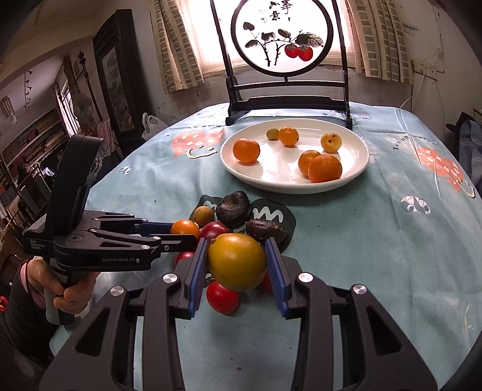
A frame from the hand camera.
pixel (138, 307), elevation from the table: 10.4 cm
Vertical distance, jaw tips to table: 5.8 cm
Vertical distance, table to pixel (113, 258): 8.4 cm
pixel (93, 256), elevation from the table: 9.4 cm
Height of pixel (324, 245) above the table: 0.0 cm
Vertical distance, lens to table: 16.8 cm
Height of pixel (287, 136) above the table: 2.4 cm
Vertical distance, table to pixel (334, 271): 0.0 cm
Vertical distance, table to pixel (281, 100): 4.2 cm
